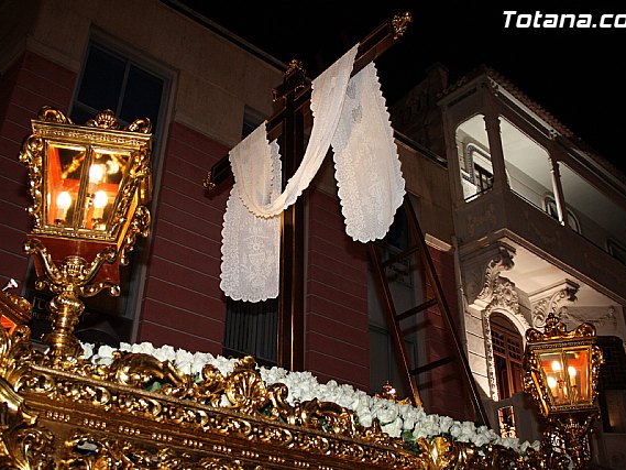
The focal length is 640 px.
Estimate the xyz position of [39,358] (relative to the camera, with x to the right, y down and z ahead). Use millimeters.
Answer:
(-761, 342, 1795)

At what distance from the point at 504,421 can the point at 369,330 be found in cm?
215

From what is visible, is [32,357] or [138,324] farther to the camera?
[138,324]

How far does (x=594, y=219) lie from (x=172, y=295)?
31.2ft

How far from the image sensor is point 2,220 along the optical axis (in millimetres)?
4889

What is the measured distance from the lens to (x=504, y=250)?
817cm

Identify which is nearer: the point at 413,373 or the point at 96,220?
the point at 96,220

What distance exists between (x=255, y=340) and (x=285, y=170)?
9.98 ft

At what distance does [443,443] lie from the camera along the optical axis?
2567 mm

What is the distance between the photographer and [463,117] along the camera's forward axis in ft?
31.2

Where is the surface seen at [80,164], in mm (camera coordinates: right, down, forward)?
(-759, -230, 2110)

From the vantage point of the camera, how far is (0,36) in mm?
6162

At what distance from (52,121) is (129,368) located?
87 centimetres

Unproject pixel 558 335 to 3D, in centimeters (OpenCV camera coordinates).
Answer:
(136, 55, 355)

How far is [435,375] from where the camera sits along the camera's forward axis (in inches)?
301

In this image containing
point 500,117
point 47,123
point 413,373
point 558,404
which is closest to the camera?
point 47,123

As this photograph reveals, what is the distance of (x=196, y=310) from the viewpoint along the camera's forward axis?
5764 millimetres

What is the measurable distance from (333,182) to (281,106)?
12.3ft

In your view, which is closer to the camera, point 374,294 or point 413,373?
point 413,373

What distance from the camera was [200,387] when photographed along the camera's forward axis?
80.0 inches

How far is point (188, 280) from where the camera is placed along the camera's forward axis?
5855 millimetres

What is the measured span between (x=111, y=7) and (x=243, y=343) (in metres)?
3.60

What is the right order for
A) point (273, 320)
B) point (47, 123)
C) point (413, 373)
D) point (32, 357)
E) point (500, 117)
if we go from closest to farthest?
point (32, 357) < point (47, 123) < point (413, 373) < point (273, 320) < point (500, 117)
